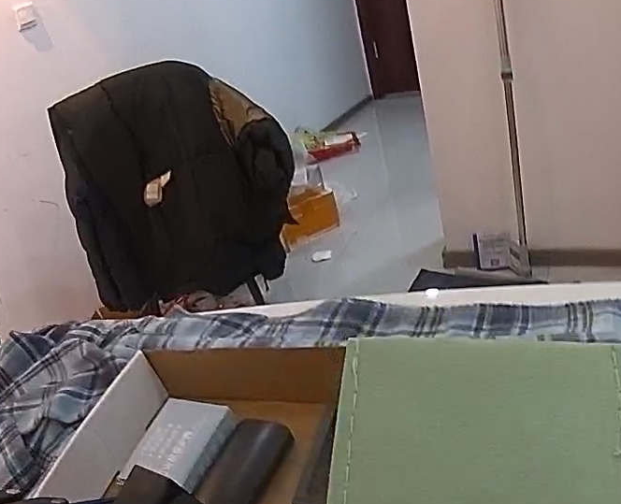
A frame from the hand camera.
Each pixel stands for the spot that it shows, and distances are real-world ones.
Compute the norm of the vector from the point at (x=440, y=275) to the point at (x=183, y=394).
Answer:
~1.49 meters
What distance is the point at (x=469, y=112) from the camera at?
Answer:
~1.58 meters
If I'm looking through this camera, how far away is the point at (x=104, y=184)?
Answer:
~1.49 meters
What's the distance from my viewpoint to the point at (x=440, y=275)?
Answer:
~1.76 meters
